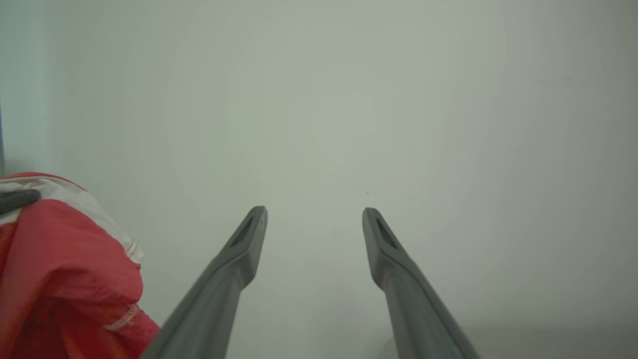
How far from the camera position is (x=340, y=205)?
62.0cm

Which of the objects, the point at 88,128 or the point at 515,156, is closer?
the point at 515,156

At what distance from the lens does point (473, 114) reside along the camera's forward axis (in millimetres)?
540

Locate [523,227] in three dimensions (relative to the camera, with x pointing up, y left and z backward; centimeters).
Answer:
(-6.6, -47.1, -55.1)

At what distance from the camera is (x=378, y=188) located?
1.965 ft

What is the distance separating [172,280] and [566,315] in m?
1.051

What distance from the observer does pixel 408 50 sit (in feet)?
1.791

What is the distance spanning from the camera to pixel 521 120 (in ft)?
1.718

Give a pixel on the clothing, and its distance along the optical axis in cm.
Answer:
(64, 269), 16.5 cm

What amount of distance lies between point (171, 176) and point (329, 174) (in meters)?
0.452

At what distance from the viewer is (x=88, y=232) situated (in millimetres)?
196

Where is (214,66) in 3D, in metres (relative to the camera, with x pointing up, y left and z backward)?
(0.346, 0.270, -0.631)

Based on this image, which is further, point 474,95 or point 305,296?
point 305,296

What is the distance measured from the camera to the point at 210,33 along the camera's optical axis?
62.0 centimetres

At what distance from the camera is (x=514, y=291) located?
573 mm

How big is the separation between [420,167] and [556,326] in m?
0.510

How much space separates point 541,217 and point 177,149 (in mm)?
929

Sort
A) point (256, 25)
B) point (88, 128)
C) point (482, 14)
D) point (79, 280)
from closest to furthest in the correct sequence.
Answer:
1. point (79, 280)
2. point (482, 14)
3. point (256, 25)
4. point (88, 128)

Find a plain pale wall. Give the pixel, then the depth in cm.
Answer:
(319, 99), 59.7 cm
